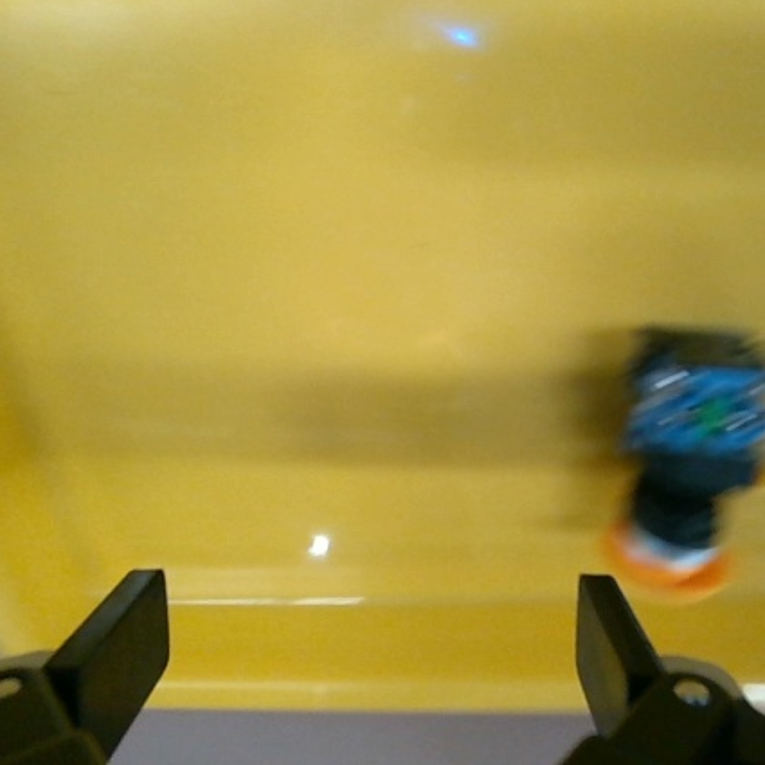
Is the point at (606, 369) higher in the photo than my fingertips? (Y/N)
Y.

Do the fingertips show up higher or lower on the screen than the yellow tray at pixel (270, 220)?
In the photo, the fingertips appear lower than the yellow tray at pixel (270, 220).

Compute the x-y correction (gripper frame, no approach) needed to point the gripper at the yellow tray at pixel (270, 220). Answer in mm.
The gripper should go 33 millimeters to the left and 88 millimeters up.

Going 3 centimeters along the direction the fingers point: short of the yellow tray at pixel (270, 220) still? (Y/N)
Y.

